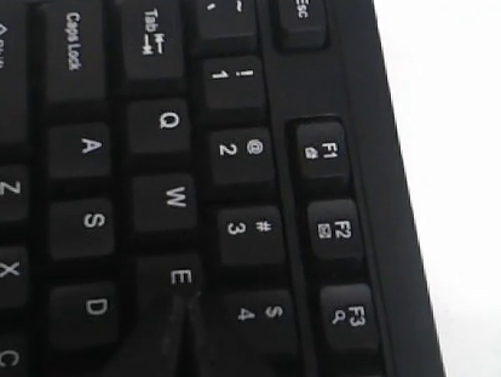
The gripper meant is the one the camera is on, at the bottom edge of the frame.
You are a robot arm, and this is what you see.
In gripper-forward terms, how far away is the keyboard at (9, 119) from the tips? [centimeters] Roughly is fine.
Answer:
4
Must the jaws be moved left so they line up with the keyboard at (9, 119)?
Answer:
Yes.
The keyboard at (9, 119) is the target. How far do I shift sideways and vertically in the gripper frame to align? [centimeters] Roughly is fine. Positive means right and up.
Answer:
[-4, 4]
